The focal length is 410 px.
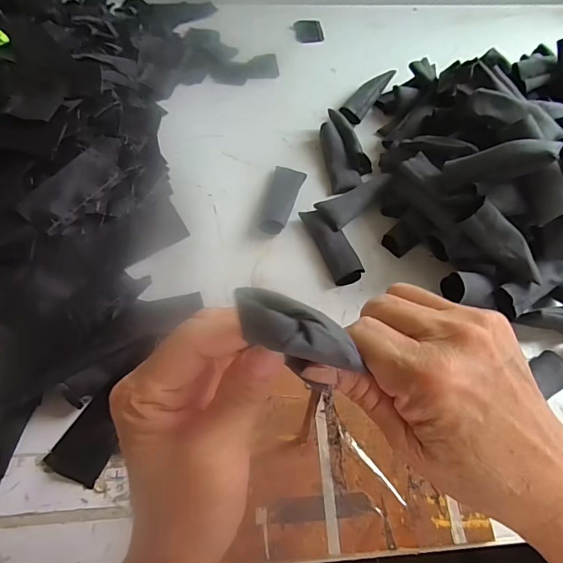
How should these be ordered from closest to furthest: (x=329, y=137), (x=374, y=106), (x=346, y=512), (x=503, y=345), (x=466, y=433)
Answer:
(x=466, y=433) → (x=503, y=345) → (x=346, y=512) → (x=329, y=137) → (x=374, y=106)

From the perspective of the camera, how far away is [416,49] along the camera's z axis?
706 millimetres

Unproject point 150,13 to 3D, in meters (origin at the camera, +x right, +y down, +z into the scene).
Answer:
(-0.233, -0.478, 0.724)

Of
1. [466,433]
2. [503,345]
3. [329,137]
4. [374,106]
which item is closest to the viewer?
[466,433]

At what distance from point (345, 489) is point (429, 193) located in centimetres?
31.3

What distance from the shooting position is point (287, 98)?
0.631m

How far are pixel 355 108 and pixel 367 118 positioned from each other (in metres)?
0.028

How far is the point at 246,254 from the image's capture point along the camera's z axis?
0.483m

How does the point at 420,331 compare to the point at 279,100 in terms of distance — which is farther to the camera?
the point at 279,100

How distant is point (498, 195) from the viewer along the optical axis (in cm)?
40.7

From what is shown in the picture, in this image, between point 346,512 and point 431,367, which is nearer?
point 431,367

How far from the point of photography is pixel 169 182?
1.697ft

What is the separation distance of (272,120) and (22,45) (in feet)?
1.139

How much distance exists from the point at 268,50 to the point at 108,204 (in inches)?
15.90

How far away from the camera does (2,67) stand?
0.517 meters

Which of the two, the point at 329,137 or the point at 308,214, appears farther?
the point at 329,137

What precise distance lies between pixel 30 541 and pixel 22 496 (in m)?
0.037

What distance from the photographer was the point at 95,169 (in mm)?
480

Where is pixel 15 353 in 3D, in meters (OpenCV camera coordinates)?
(-0.259, 0.070, 0.395)

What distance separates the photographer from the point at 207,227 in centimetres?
49.7

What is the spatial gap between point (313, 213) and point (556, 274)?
0.898ft

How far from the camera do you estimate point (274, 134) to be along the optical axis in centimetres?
58.9

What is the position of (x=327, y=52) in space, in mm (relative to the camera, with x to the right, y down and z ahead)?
(78, -392, 695)
